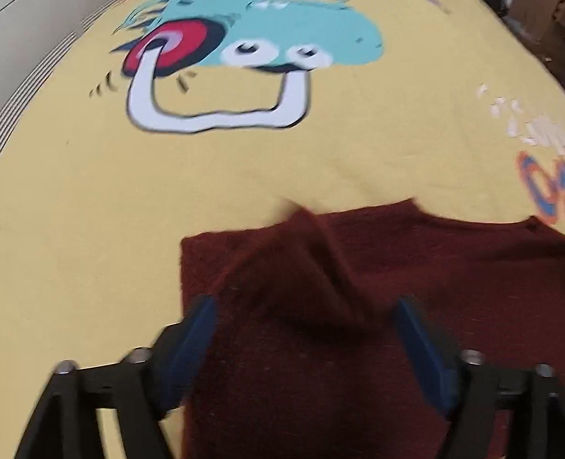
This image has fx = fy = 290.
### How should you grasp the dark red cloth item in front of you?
Pinch a raised fold and lift gently

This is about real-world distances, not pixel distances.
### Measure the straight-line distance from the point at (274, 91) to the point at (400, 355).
The point at (400, 355) lies at a distance from the point at (274, 91) of about 304 millimetres.

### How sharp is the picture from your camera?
It is somewhat soft, with blurring and smearing in the middle of the view.

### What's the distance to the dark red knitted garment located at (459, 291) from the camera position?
The distance from the camera to the dark red knitted garment located at (459, 291) is 200 millimetres.

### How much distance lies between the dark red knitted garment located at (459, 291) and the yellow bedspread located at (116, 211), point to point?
The dark red knitted garment located at (459, 291) and the yellow bedspread located at (116, 211) are 318 millimetres apart.

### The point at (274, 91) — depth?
The camera is separated from the point at (274, 91) by 314 millimetres.

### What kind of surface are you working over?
Yellow fabric with cartoon prints

